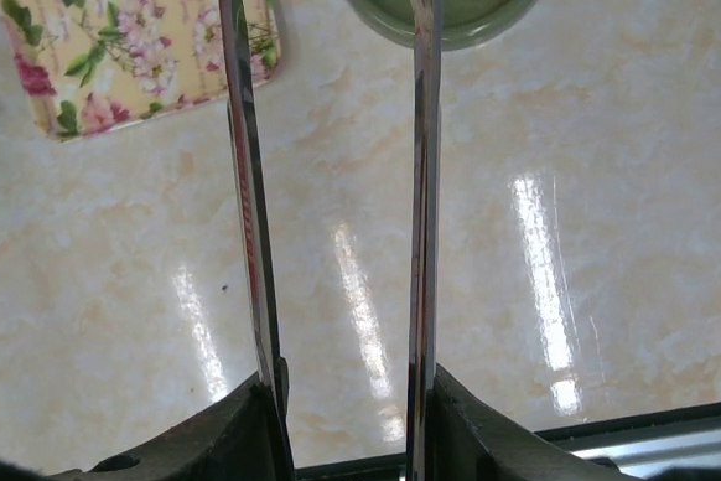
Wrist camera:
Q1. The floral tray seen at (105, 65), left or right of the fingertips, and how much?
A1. 20.2 cm to the left

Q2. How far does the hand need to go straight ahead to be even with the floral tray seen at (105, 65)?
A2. 31.1 cm

